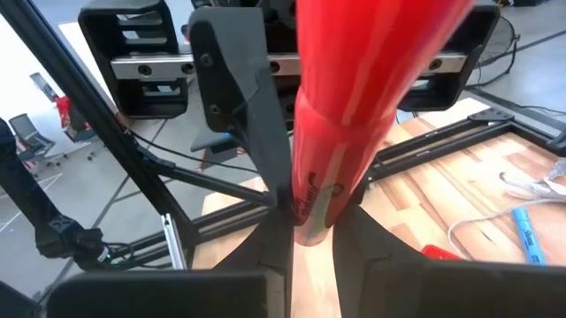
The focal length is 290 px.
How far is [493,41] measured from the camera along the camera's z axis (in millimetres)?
2269

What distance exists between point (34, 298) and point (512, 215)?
2987 millimetres

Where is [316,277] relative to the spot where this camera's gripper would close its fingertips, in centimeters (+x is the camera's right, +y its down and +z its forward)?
(5.0, 17.8, 37.1)

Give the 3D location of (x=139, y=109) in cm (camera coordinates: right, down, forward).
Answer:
(-7.9, -2.9, 16.0)

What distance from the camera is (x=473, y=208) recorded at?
1.565ft

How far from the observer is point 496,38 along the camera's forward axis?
7.412ft

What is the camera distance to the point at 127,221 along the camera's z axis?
2711 millimetres

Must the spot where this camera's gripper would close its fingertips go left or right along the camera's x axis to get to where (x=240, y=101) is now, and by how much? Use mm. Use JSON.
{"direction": "left", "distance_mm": 29}

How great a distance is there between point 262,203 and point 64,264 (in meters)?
2.676

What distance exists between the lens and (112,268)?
68.1 centimetres

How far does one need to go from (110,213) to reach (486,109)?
130.68 inches

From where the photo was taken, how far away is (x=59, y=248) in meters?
0.607

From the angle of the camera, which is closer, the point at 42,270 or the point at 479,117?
the point at 479,117

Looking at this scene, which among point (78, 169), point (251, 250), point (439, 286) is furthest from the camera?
point (78, 169)

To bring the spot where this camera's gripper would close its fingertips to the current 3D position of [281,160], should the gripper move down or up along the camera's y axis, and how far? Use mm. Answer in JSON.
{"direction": "up", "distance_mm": 19}

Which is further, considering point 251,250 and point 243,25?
point 243,25

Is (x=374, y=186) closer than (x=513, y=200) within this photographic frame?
No

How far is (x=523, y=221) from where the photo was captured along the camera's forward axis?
1.356 feet

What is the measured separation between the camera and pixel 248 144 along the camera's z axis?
0.125 metres

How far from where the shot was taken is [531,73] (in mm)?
2303

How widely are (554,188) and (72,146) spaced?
6257 millimetres

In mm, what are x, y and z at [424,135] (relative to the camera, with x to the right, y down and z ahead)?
(332, -59, 652)

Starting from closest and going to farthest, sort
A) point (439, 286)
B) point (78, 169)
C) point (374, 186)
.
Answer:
point (439, 286) < point (374, 186) < point (78, 169)

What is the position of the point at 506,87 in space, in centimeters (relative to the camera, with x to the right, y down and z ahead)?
(181.1, -58.7, 226.5)

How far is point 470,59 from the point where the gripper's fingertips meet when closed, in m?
0.120

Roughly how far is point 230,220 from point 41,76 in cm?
592.6

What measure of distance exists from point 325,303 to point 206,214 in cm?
38.1
